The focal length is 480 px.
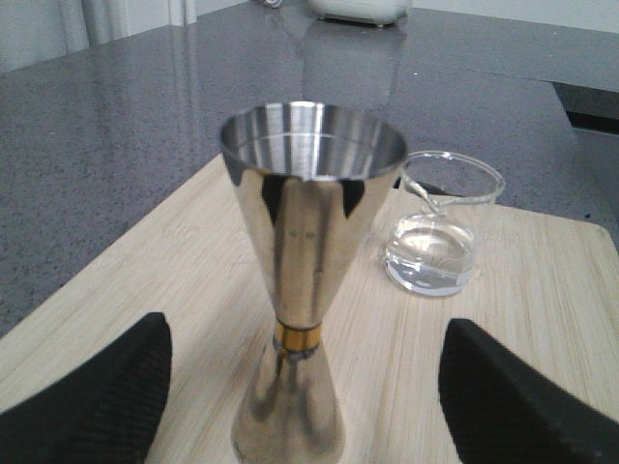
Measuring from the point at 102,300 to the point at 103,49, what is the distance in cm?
52.8

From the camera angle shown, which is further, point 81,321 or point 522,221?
point 522,221

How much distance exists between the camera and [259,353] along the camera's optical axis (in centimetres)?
20.6

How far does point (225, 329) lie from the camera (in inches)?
8.53

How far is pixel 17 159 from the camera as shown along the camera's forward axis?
372 mm

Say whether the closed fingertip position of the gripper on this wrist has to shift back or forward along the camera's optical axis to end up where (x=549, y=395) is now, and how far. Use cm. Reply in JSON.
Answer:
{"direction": "back", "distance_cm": 3.6}

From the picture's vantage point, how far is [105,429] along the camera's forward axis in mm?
78

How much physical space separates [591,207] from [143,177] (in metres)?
0.352

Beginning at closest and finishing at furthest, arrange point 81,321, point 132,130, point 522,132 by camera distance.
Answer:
point 81,321, point 132,130, point 522,132

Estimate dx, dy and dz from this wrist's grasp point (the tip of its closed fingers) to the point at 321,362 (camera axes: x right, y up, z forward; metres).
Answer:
(0.004, -0.017, 0.043)

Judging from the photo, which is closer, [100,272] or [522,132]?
[100,272]

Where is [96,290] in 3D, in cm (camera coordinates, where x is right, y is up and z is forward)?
(-10.2, -3.7, 23.0)

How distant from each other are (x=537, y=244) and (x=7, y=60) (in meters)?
0.592

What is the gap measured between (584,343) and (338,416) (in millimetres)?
129

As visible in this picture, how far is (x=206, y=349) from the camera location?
0.206 metres

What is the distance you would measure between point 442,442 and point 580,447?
0.410ft

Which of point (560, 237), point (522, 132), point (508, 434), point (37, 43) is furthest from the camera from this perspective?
point (37, 43)

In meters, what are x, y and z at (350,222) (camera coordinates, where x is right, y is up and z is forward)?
(0.009, -0.002, 0.110)

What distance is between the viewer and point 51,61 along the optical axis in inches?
23.08

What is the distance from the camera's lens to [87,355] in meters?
0.198

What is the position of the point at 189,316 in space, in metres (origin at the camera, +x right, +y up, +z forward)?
(-0.056, -0.048, 0.221)

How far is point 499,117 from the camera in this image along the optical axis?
0.551 metres

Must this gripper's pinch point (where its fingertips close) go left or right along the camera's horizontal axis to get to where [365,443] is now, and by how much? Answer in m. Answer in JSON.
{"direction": "right", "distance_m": 0.021}

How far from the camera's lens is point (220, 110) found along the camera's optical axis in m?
0.500

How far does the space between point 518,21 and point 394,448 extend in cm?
121.9

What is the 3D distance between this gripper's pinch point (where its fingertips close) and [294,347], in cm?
2.8

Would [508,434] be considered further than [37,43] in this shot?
No
